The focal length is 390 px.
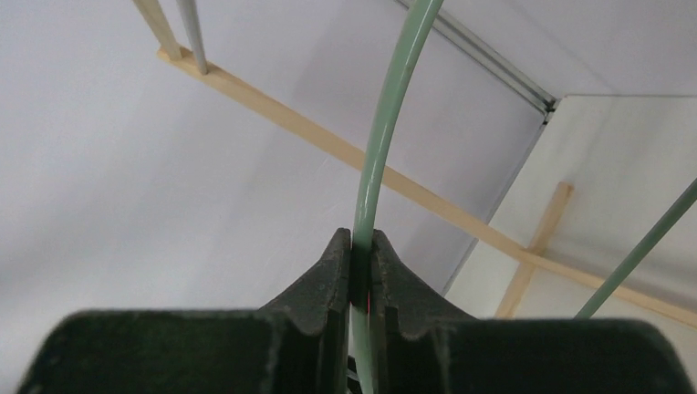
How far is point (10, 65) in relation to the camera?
1.919 feet

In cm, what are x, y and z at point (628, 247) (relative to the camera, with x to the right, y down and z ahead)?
(37.2, 6.7, 50.4)

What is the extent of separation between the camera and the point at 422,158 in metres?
0.779

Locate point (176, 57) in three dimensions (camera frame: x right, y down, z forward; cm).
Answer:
(-18.2, -14.8, 42.0)

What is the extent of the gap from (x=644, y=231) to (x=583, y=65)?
0.270m

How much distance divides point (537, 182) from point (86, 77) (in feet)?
2.518

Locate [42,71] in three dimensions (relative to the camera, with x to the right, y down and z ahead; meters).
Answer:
(-0.454, -0.187, 0.596)

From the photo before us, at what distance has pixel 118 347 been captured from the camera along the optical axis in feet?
0.109

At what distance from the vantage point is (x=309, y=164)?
72.9 cm

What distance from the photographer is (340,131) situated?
72.7 centimetres

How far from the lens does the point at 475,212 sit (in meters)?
0.841

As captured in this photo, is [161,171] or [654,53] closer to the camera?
[654,53]

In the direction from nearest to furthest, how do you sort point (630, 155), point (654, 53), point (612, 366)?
point (612, 366) < point (654, 53) < point (630, 155)

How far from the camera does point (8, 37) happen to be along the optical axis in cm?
57.6

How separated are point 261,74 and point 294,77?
0.055m

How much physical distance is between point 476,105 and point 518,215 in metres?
0.236

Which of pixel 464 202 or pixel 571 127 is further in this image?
pixel 464 202

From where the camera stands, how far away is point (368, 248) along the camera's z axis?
0.119m

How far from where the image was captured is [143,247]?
699 millimetres

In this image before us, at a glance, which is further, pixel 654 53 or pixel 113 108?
pixel 113 108

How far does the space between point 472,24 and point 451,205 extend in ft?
1.115

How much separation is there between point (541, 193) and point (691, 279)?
0.908 feet

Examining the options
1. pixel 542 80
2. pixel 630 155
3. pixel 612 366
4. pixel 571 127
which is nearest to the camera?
pixel 612 366
